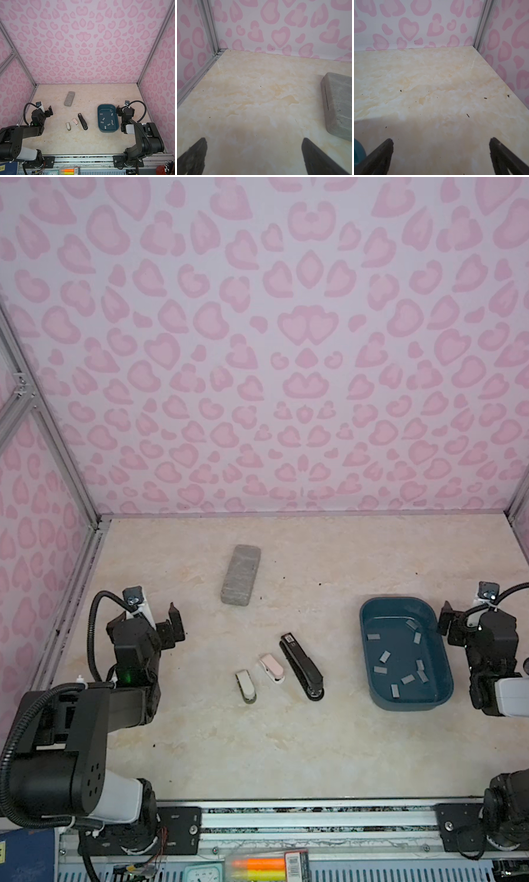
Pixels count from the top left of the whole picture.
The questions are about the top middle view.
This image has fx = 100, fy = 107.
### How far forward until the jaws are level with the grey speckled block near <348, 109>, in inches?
Approximately 3.5 inches.

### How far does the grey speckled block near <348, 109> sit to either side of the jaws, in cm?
18.9 centimeters to the right, approximately.

